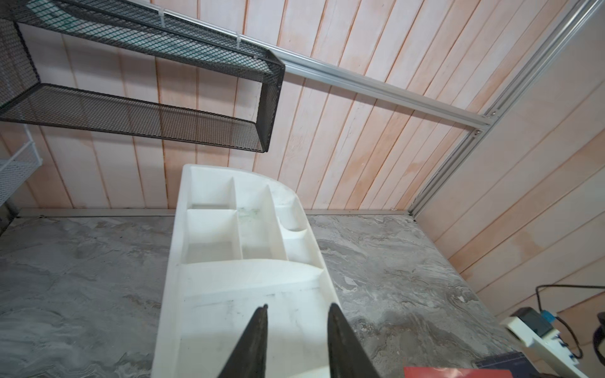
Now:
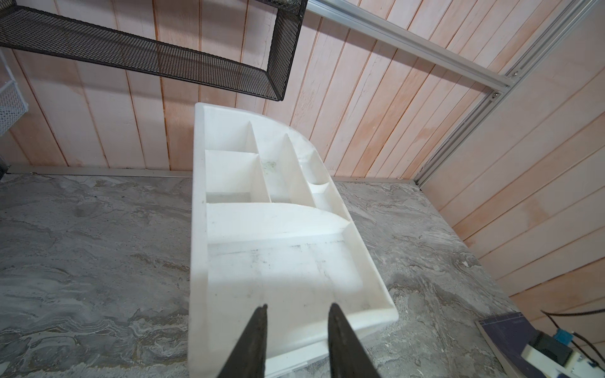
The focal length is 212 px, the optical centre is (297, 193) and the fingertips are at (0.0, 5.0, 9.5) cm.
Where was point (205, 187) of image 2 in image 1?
[182, 245]
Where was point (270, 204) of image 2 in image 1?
[241, 260]
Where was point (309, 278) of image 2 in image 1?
[280, 329]
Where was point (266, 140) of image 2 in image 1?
[249, 190]
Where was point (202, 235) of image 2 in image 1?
[172, 296]
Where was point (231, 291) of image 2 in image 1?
[203, 344]
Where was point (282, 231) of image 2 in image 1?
[257, 281]
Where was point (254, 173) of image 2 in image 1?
[232, 227]
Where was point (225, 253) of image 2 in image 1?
[201, 305]
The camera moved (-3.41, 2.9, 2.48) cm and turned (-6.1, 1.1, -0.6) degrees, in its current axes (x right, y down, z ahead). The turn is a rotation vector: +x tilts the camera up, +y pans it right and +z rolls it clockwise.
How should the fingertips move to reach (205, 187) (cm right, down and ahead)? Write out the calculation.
Same point in image 1: (182, 245)
Lens distortion: small, but non-square pixels can throw off triangulation
Depth ≈ 16.6 cm
Right of the camera = (x - centre x) × depth / focal length = (205 - 297) × 16.6 / 212 = -7.2 cm
Down from the camera = (y - centre y) × depth / focal length = (187 - 193) × 16.6 / 212 = -0.5 cm
Offset = (right, down, depth) - fingertips = (-7.2, -0.5, 16.6) - (0.0, 5.0, 9.5) = (-7.2, -5.5, 7.1) cm
Between the fingers? no
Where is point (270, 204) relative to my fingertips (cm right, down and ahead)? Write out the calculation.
Same point in image 1: (241, 260)
Lens distortion: small
Corrected for the turn = (241, 260) rotated by (6.1, -1.1, 0.6) degrees = (238, 236)
Parallax in x = 238 - 270 = -32 px
Pixels from centre = 238 - 297 = -59 px
Depth = (focal length × move right - pixels from centre × move ahead) / parallax = (212 × (-3.41) - (-59) × 2.48) / (-32) = (-722.92 - (-146.32)) / (-32) = -576.6 / (-32) = 18.0 cm
Right of the camera = (x - centre x) × depth / focal length = (270 - 297) × 18.0 / 212 = -2.3 cm
Down from the camera = (y - centre y) × depth / focal length = (204 - 193) × 18.0 / 212 = 0.9 cm
Offset = (right, down, depth) - fingertips = (-2.3, 0.9, 18.0) - (0.0, 5.0, 9.5) = (-2.3, -4.1, 8.5) cm
Between the fingers? no
